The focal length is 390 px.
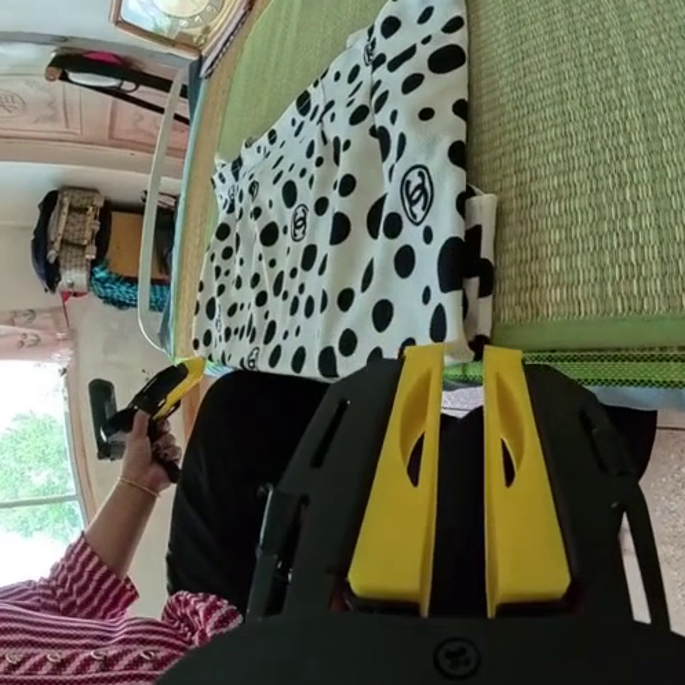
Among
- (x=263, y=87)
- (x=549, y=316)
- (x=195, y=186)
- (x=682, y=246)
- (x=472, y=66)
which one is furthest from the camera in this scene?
(x=195, y=186)

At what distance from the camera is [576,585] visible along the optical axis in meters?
0.05

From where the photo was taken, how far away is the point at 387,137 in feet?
0.94

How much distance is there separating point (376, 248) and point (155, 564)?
3824 millimetres

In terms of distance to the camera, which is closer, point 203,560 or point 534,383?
point 534,383

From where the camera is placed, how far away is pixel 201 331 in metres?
0.68

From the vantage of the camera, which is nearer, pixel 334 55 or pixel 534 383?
pixel 534 383

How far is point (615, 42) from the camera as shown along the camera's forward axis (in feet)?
0.49

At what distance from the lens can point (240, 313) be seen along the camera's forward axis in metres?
0.56

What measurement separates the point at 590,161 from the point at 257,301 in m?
0.41

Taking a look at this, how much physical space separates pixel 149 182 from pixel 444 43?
1.15m

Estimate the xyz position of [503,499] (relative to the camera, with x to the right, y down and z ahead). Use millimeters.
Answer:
(30, 31, 67)

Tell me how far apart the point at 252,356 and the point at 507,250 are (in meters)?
0.36

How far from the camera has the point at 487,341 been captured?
216 millimetres

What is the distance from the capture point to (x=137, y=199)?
241.4cm

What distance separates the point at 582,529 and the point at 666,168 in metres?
0.18

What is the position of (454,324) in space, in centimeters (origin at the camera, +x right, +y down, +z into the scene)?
(6.1, -1.0, 20.8)

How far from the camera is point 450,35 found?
0.25m

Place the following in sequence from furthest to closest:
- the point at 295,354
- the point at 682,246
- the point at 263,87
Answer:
the point at 263,87, the point at 295,354, the point at 682,246

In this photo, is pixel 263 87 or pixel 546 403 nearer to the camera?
pixel 546 403

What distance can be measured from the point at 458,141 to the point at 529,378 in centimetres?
19.6

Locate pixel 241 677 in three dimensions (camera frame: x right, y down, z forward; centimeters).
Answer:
(-1.8, 4.7, 4.5)

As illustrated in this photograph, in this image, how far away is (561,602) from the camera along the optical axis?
5.0cm
